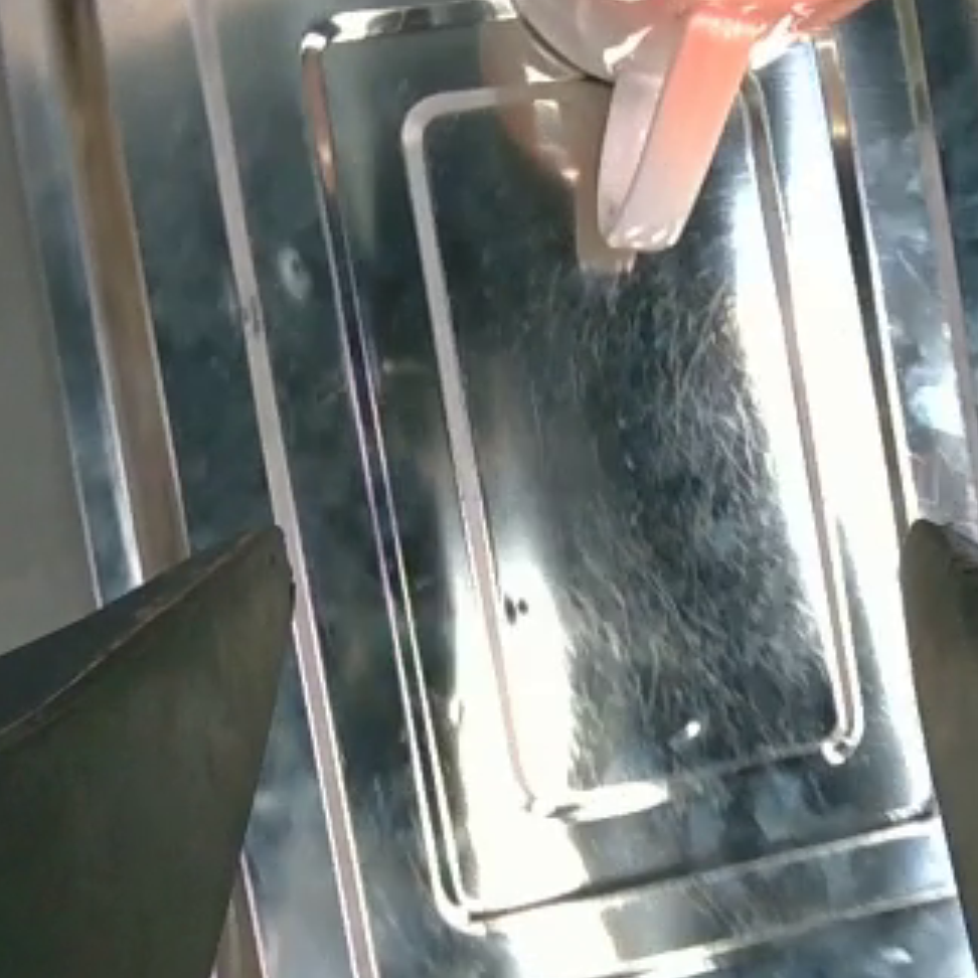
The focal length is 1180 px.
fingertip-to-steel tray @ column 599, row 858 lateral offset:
0.1 in to the right.
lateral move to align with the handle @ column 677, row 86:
0.6 in to the right.
